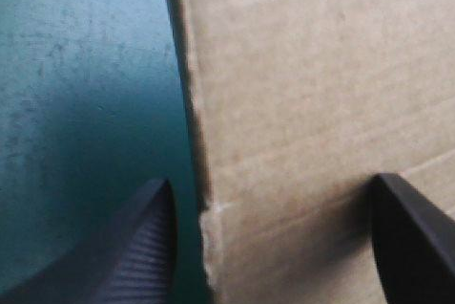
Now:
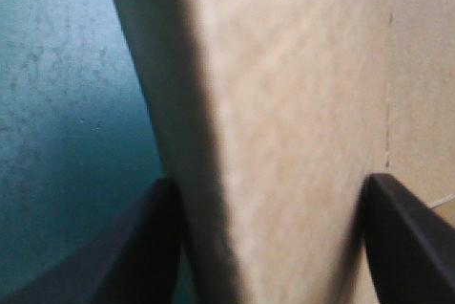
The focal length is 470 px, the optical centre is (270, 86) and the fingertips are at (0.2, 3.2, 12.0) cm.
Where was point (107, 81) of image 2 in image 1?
[123, 74]
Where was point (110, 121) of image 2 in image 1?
[124, 110]
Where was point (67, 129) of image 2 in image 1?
[86, 114]
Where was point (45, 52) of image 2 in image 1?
[69, 43]
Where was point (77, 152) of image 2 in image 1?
[94, 136]
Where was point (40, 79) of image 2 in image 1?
[64, 68]
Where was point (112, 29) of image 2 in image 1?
[129, 26]
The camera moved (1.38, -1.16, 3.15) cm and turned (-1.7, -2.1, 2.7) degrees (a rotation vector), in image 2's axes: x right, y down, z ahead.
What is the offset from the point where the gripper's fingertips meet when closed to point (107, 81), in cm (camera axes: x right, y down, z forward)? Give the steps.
Same point in image 1: (123, 74)
Lens distortion: small
Without the rotation = (123, 74) rotated by (1.7, 2.1, -2.7) degrees = (141, 67)
Shift in x = 141 - 107 = 34 px
Pixels from centre = 141 - 270 = -129 px
Depth = (focal length · move right - pixels from centre · move ahead) / shift = (470 · 1.38 - (-129) · 3.15) / 34 = (648.6 - (-406.35)) / 34 = 1054.95 / 34 = 31.0 cm
Right of the camera = (x - centre x) · depth / focal length = (107 - 270) · 31.0 / 470 = -10.8 cm
Down from the camera = (y - centre y) · depth / focal length = (81 - 86) · 31.0 / 470 = -0.3 cm
From the fingertips = (right, down, depth) - fingertips = (-10.8, -0.3, 31.0) - (0.2, 3.2, 12.0) = (-11.0, -3.5, 19.0) cm
Between the fingers? no
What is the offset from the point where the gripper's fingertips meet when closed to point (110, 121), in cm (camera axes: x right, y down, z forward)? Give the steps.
Same point in image 1: (124, 110)
Lens distortion: small
Without the rotation = (124, 110) rotated by (1.7, 2.1, -2.7) degrees = (144, 102)
Shift in x = 144 - 110 = 34 px
Pixels from centre = 144 - 270 = -126 px
Depth = (focal length · move right - pixels from centre · move ahead) / shift = (470 · 1.38 - (-126) · 3.15) / 34 = (648.6 - (-396.9)) / 34 = 1045.5 / 34 = 30.8 cm
Right of the camera = (x - centre x) · depth / focal length = (110 - 270) · 30.8 / 470 = -10.5 cm
Down from the camera = (y - centre y) · depth / focal length = (121 - 86) · 30.8 / 470 = 2.3 cm
From the fingertips = (right, down, depth) - fingertips = (-10.5, 2.3, 30.8) - (0.2, 3.2, 12.0) = (-10.7, -0.9, 18.8) cm
Between the fingers? no
